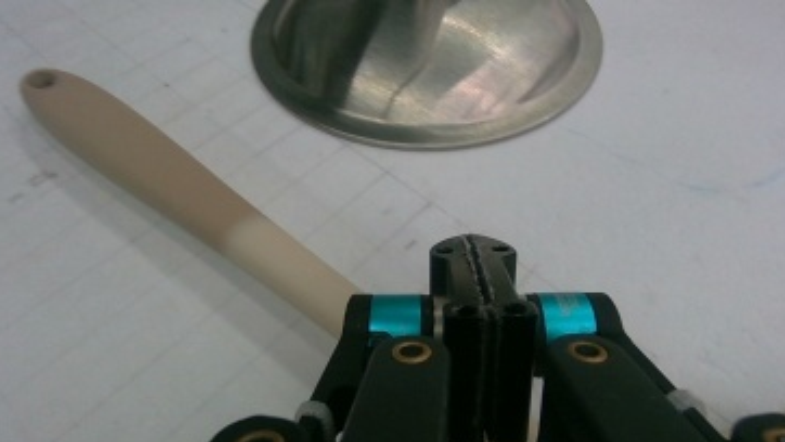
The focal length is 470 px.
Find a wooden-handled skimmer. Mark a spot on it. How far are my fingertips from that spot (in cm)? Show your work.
Where the fingertips would meet: at (457, 286), depth: about 11.2 cm
Wooden-handled skimmer: at (165, 178), depth: about 14.8 cm
Forward = object depth - fingertip depth = 14.8 - 11.2 = 3.6 cm
Right of the fingertips: about -8.9 cm
Down from the fingertips: about -3.2 cm
Distance = sqrt(forward^2 + right^2 + down^2) = sqrt(3.6^2 + (-8.9)^2 + (-3.2)^2) = 10.1 cm
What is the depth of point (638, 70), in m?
0.19
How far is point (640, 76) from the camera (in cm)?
18.7
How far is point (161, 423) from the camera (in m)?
0.12
